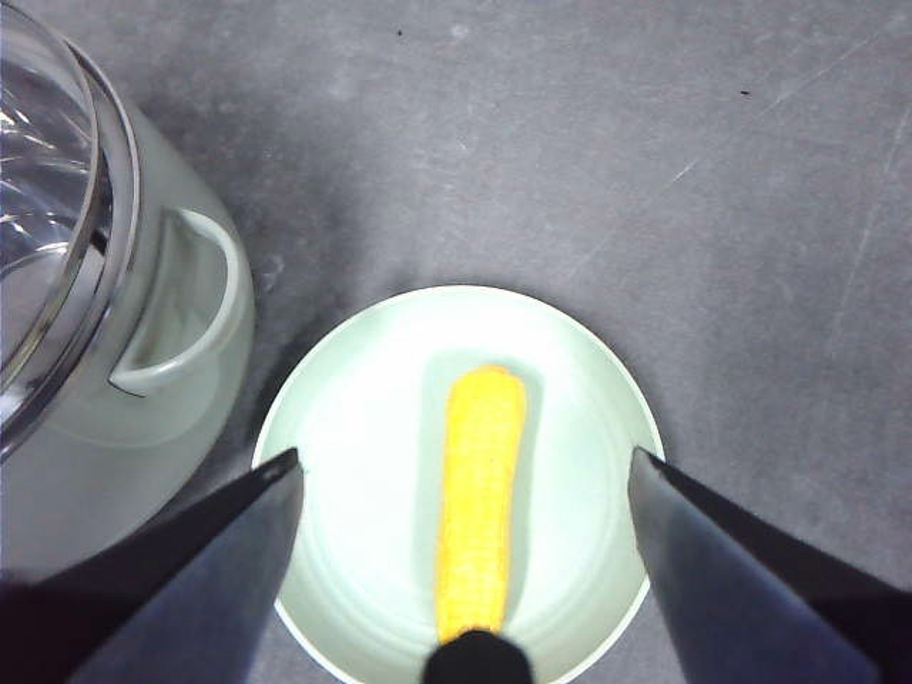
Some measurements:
> If a bug swapped left and right in a detector, which object would it wrongly call the left one, the corn or the lid?
The corn
> Leave the leftmost of the two items and take the other. Which one gets taken, the corn or the lid?
The corn
> Scrolling through this picture from its lower end, which of the corn or the lid do you come across first?
The corn
